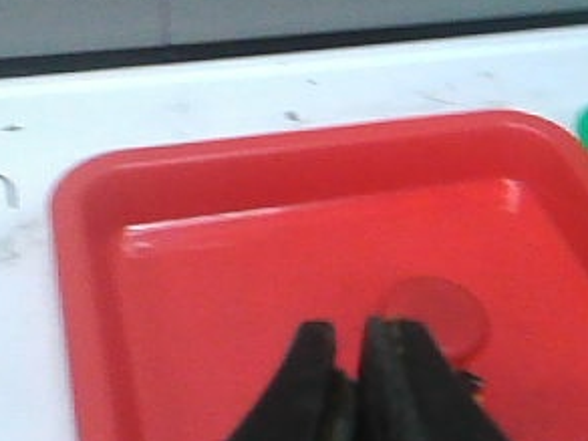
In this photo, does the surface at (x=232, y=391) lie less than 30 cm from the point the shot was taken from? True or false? false
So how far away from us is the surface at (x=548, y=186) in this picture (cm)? 49.2 cm or so.
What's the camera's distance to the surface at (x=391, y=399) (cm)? Estimated at 10.0 cm.
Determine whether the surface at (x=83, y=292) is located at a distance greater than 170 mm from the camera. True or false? true
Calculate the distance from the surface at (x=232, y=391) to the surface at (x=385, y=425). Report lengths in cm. Straight line: 31.0 cm.
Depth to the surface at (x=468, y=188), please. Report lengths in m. 0.504 m.
